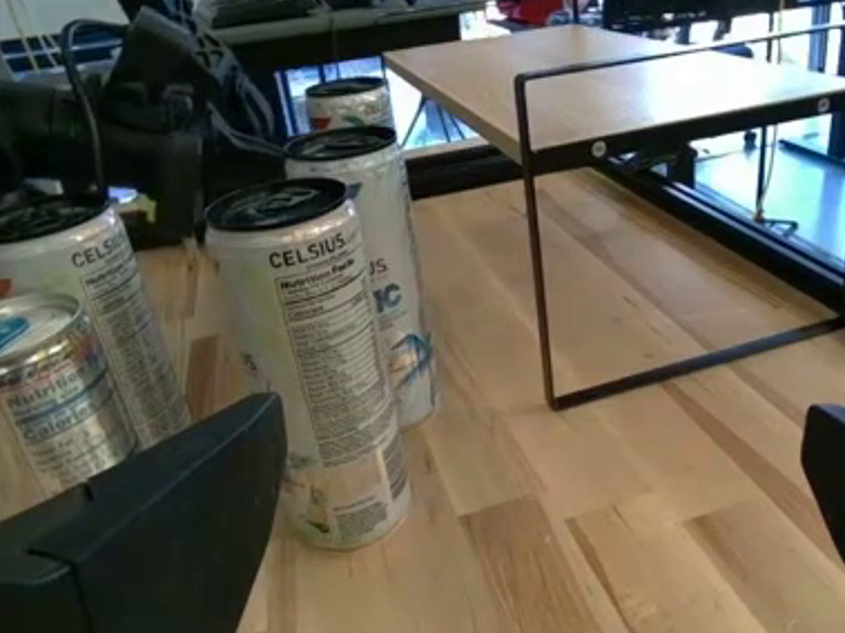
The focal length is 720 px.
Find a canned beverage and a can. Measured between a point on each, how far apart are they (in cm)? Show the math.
Canned beverage: at (353, 157), depth ≈ 32.7 cm
Can: at (284, 226), depth ≈ 25.3 cm
Gap across the image ≈ 4.1 cm
Depth gap = 32.7 − 25.3 = 7.4 cm
Total distance = √(gap across the image² + depth gap²) = √(4.1² + 7.4²) = 8.5 cm
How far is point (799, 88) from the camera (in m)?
0.383
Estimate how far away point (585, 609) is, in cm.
28.3
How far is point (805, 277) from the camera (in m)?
0.490
